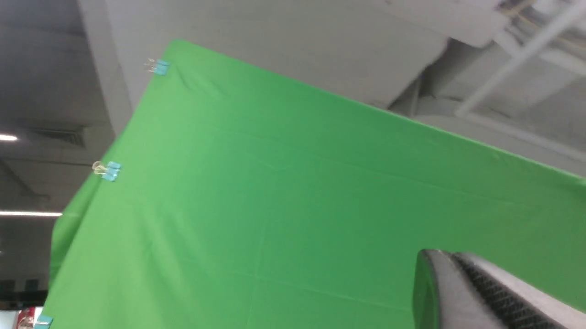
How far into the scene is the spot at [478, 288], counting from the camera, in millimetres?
93 millimetres
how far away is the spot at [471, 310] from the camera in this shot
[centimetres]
8.5 centimetres
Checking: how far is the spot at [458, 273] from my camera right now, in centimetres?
9.8 centimetres
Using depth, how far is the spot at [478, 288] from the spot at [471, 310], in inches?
0.4 inches
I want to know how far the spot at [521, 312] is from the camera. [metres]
0.083 metres
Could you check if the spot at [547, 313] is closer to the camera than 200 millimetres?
yes
